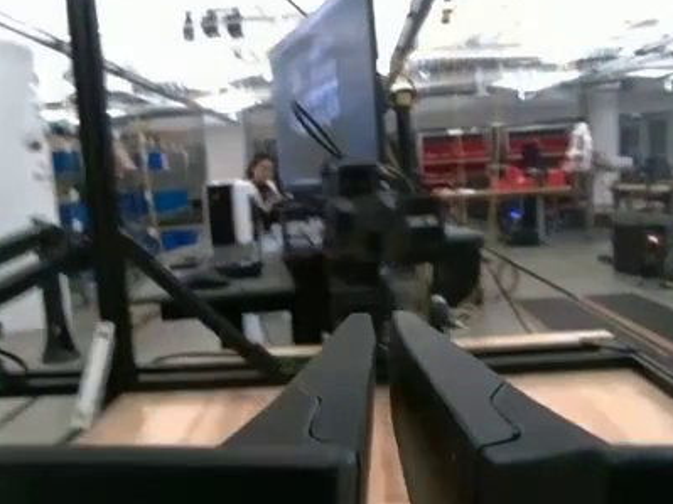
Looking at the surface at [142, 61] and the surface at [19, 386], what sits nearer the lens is the surface at [19, 386].
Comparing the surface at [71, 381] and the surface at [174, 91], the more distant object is the surface at [174, 91].
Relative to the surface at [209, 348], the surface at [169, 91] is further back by 3.78 m.
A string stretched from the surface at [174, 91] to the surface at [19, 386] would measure 4.37 m.
